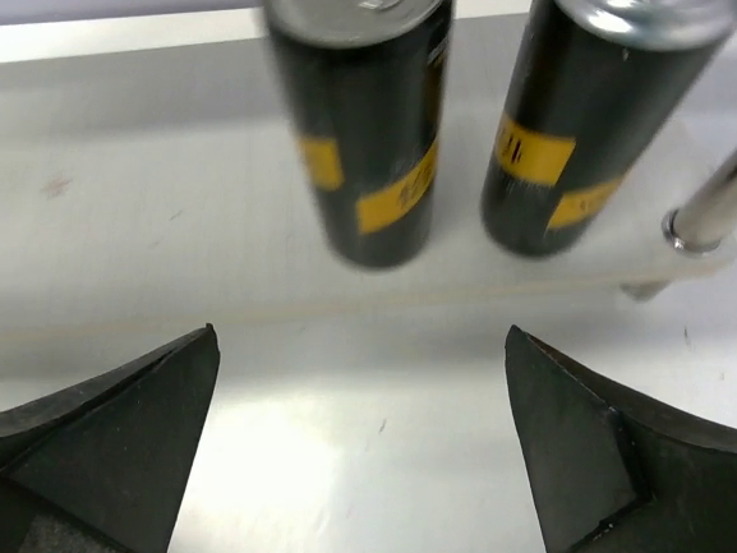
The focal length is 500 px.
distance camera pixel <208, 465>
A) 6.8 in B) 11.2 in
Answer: B
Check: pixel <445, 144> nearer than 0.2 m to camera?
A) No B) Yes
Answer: A
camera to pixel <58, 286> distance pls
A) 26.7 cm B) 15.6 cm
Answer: A
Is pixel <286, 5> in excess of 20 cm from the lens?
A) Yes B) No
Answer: B
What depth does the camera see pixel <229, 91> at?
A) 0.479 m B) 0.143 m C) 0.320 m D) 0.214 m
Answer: C
